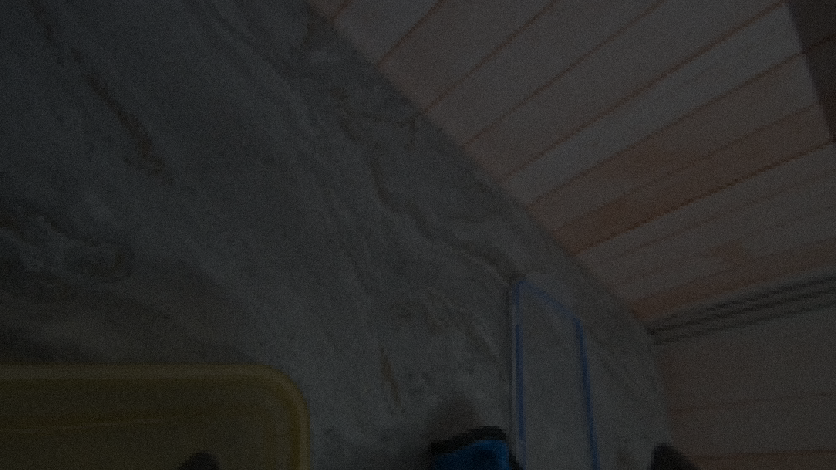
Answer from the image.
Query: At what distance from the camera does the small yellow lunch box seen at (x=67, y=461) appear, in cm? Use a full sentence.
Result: Along the camera's viewing axis, the small yellow lunch box seen at (x=67, y=461) is 18.3 centimeters out.
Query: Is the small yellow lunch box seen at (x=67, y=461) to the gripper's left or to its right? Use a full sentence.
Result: Aligning the TCP with the small yellow lunch box seen at (x=67, y=461) requires a shift to the left.
